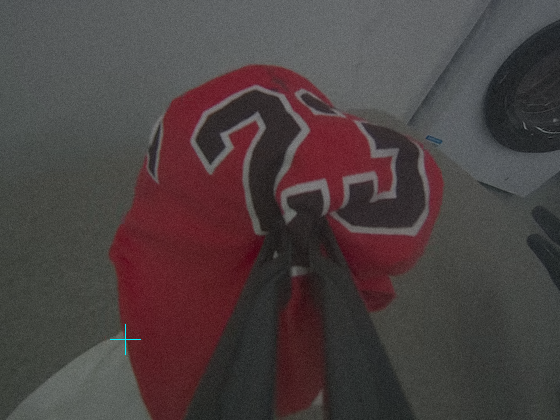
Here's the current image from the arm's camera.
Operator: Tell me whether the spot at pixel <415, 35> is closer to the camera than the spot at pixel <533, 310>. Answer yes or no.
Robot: No.
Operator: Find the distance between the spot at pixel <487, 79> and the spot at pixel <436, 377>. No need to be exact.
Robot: Roughly 110 cm.
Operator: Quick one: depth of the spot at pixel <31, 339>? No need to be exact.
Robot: Roughly 21 cm.
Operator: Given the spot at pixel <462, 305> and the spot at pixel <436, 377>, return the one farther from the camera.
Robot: The spot at pixel <462, 305>.
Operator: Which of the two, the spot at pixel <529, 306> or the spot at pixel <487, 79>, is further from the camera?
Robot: The spot at pixel <487, 79>.
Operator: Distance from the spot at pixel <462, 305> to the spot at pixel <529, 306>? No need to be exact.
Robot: Roughly 14 cm.
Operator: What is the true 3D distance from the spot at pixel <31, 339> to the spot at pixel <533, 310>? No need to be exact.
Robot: Roughly 55 cm.
